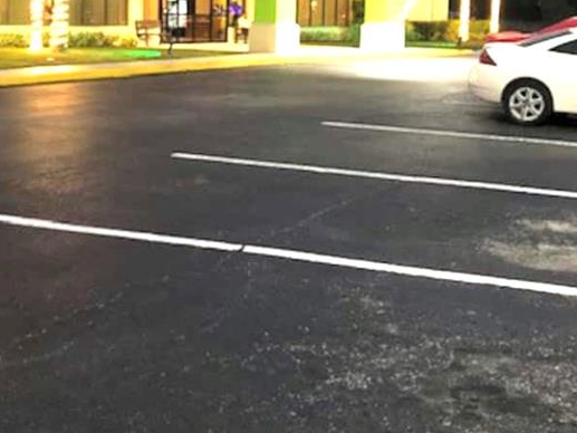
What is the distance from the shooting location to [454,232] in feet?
25.2

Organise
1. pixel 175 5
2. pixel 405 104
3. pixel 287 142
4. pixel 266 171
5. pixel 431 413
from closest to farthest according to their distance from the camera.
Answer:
1. pixel 431 413
2. pixel 266 171
3. pixel 287 142
4. pixel 405 104
5. pixel 175 5

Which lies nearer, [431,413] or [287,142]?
[431,413]

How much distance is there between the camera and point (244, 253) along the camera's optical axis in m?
6.85

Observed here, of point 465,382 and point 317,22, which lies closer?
point 465,382

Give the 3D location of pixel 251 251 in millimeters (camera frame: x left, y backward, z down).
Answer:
(269, -6917, 253)

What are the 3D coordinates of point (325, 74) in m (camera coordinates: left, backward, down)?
(-0.95, -24.59, -3.68)

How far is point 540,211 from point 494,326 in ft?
10.6

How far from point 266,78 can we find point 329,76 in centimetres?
185

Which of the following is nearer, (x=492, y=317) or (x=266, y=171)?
(x=492, y=317)

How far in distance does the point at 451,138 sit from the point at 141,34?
2405cm

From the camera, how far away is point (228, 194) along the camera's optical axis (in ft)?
29.0

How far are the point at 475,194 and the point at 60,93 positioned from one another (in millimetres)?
11190

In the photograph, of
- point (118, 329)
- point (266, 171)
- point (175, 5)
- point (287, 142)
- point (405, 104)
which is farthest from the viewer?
point (175, 5)

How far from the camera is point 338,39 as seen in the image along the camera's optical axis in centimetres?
4307

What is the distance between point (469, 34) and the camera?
45.8 meters

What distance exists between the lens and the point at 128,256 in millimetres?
6684

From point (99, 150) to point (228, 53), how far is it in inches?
842

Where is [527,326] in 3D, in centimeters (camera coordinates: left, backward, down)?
(-135, -562, 62)

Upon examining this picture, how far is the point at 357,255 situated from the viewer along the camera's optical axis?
692 centimetres

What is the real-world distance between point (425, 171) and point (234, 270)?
441 centimetres

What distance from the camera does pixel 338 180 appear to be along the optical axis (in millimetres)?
9703

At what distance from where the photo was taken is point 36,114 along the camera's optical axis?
14.6m
